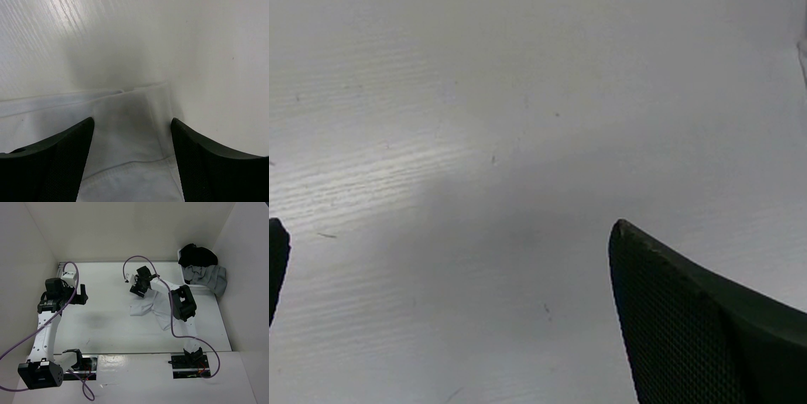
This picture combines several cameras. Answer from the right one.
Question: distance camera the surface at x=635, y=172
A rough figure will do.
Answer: 0.37 m

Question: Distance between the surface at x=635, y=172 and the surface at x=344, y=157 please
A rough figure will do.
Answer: 0.19 m

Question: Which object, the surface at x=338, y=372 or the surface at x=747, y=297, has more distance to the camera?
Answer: The surface at x=338, y=372

